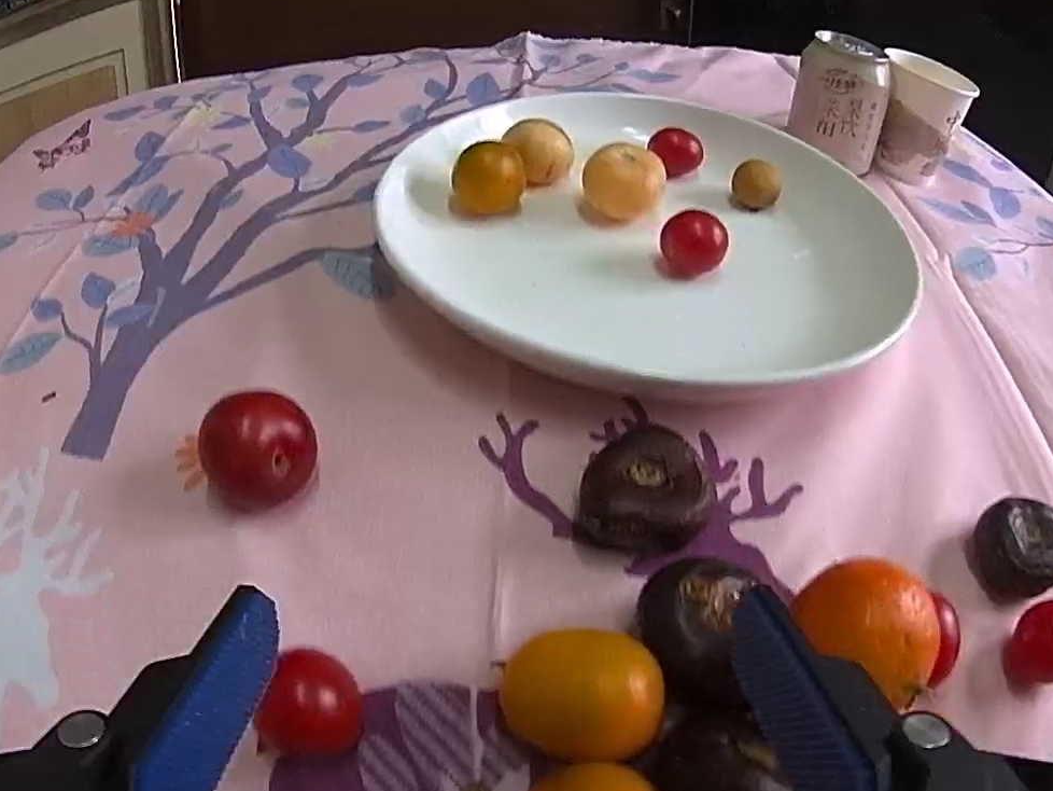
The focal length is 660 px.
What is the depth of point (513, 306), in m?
0.268
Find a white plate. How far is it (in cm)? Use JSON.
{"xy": [729, 338], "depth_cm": 25.8}
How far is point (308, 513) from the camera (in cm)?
20.9
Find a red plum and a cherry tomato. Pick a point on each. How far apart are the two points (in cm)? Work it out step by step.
Red plum: pixel (257, 448), depth ≈ 19.2 cm
Cherry tomato: pixel (309, 702), depth ≈ 14.5 cm
Difference in the image plane ≈ 6.6 cm
Depth difference = 19.2 - 14.5 = 4.7 cm
Distance = sqrt(difference in the image plane^2 + depth difference^2) = sqrt(6.6^2 + 4.7^2) = 8.1 cm
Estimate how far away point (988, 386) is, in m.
0.250
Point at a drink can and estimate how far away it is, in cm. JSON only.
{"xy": [842, 98], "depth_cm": 34.1}
